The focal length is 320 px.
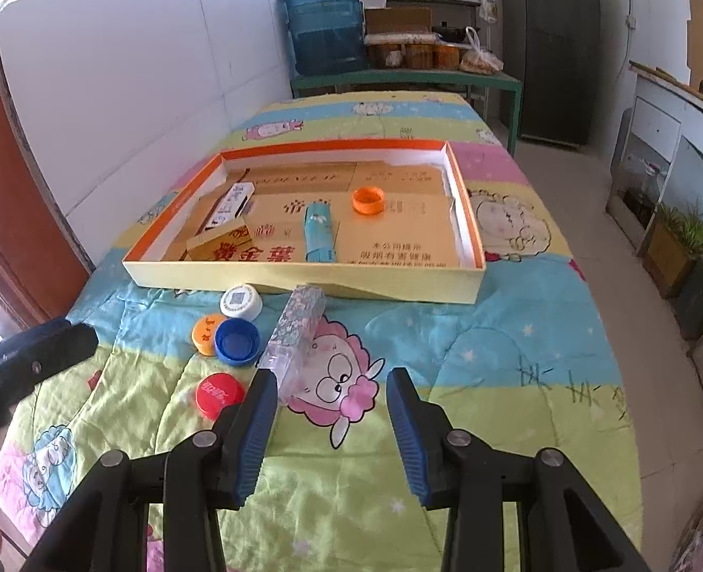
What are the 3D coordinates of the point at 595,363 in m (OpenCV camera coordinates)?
(0.171, 0.052, 0.171)

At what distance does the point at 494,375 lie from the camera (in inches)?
7.03

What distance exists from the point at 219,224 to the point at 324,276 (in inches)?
5.58

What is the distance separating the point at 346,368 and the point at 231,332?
78 millimetres

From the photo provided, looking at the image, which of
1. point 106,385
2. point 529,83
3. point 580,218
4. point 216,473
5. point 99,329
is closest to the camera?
point 216,473

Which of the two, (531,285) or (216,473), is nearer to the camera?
(216,473)

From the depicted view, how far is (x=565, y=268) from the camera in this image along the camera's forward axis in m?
0.235

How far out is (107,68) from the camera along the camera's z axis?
248 mm

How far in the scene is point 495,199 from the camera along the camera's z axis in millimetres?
313

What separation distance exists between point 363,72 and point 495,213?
90.7 centimetres

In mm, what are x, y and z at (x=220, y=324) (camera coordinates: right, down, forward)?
(-90, 26, 208)

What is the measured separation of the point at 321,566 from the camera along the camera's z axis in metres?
0.111

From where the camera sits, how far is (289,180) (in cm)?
36.5

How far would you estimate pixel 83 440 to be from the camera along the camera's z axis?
152mm

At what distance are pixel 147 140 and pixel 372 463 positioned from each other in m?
0.479

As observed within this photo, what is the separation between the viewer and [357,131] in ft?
1.567

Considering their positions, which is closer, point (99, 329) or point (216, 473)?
point (216, 473)

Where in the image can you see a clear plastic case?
(293, 341)
